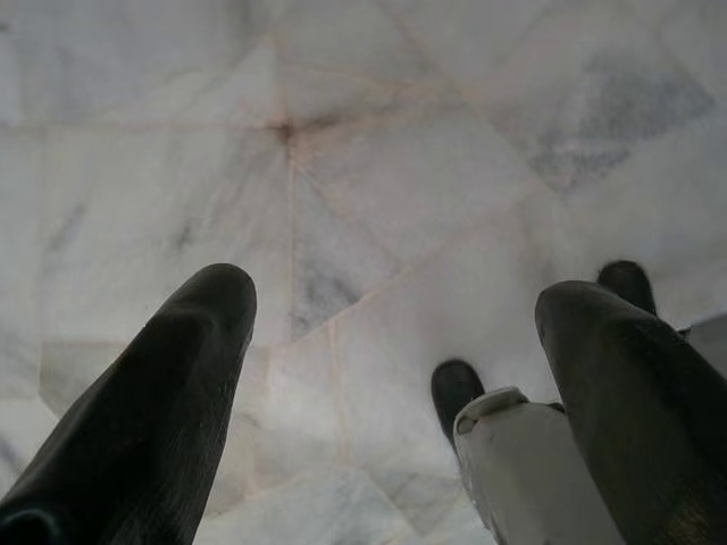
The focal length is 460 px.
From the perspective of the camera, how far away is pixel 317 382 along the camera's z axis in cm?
62.4

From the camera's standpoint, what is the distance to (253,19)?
0.639 metres

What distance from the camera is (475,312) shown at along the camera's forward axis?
618 mm

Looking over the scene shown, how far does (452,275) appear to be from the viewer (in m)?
0.620

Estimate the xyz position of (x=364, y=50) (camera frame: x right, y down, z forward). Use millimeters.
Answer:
(-7, -304, 631)

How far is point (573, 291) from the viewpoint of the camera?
0.096 meters

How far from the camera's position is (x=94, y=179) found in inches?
25.56

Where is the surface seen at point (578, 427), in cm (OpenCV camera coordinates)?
(3.9, 2.9, 8.7)

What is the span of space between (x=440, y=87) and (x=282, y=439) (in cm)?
52.0

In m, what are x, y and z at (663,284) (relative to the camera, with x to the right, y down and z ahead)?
(0.390, 0.015, 0.613)

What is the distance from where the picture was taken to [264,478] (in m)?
0.625

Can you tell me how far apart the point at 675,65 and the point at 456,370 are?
1.641ft

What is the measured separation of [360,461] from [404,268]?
264mm

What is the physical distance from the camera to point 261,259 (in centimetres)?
63.2

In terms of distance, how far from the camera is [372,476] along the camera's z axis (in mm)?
619

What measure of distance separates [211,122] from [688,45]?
0.649 m

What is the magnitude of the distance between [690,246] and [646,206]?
0.256 ft

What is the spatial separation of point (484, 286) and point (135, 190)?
0.498 m
